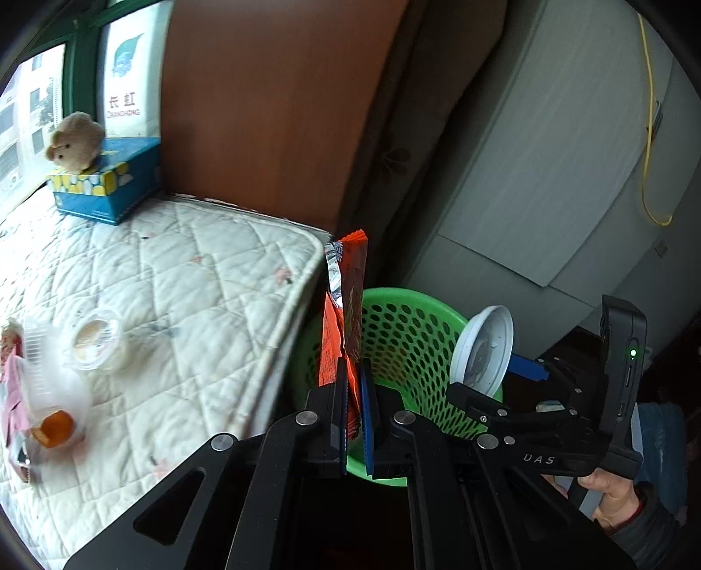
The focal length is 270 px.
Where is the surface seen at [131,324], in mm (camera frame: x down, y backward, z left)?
(26, -205, 220)

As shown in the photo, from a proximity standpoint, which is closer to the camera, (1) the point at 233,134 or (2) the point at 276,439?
(2) the point at 276,439

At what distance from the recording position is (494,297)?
684mm

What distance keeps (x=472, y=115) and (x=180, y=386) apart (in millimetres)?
654

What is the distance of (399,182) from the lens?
1.958ft

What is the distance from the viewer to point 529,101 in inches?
12.25

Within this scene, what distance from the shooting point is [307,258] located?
12.25 inches

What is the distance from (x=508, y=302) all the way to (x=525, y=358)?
0.560 m

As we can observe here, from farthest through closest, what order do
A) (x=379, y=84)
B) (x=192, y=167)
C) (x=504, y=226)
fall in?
(x=504, y=226), (x=192, y=167), (x=379, y=84)

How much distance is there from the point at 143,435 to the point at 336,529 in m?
0.432

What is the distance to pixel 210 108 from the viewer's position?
24.4 centimetres

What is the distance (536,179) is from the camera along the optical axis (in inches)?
16.43

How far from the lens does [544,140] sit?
35.4 cm

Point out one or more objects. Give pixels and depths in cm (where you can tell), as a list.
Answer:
- green basket (412, 333): 43.7 cm
- tissue box (105, 180)
- quilted mattress (184, 281): 25.4 cm
- plastic cup (94, 338)
- orange snack wrapper (344, 316)

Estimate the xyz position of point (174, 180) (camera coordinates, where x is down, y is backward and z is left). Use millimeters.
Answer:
(-185, -329, 275)

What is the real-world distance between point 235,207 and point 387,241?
0.499 m

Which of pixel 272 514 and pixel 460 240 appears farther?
pixel 460 240

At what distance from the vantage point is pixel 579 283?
571 mm
